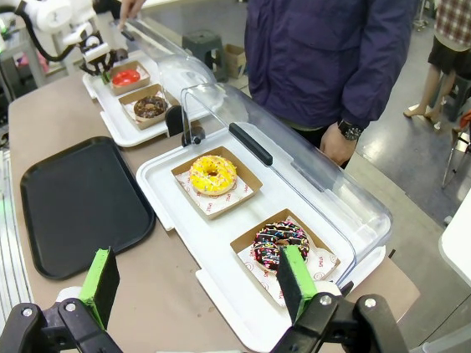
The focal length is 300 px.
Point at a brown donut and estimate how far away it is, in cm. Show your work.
Position in the image: (148, 108)
Opposite edges: (135, 112), (166, 101)
Size in the image = √((166 - 135)² + (112 - 101)²) = 33 px
Physical size ≈ 8.7 cm
Distance = focal length × physical size / size in the image = 300 × 8.7 / 33 = 79.1 cm
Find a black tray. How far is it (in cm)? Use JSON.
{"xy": [85, 204], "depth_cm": 59.9}
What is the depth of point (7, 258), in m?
0.626
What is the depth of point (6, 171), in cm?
86.9
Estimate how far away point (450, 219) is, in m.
1.385
